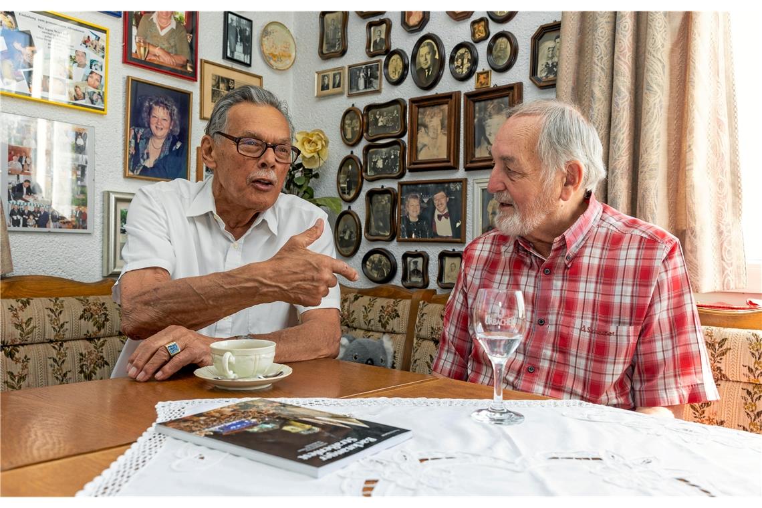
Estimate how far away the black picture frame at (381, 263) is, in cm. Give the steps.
Edges: (379, 247), (379, 284)
Real span: about 21.1 cm
Span in the image = 284 - 247 = 37 px
Focal length: about 600 px
Depth = focal length * real span / span in the image = 600 * 21.1 / 37 = 342.2 cm
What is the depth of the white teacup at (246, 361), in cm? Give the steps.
Edges: (211, 359), (274, 357)
Real span: about 13.6 cm
Span in the image = sqrt((274 - 211)^2 + (359 - 357)^2) = 63 px
Depth = focal length * real span / span in the image = 600 * 13.6 / 63 = 129.5 cm
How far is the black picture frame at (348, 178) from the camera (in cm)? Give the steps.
Edges: (349, 154), (349, 203)
Real span: about 29.9 cm
Span in the image = 203 - 154 = 49 px
Depth = focal length * real span / span in the image = 600 * 29.9 / 49 = 366.1 cm
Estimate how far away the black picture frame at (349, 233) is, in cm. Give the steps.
Edges: (345, 209), (351, 257)
Real span: about 29.4 cm
Span in the image = sqrt((351 - 345)^2 + (257 - 209)^2) = 48 px
Depth = focal length * real span / span in the image = 600 * 29.4 / 48 = 367.5 cm
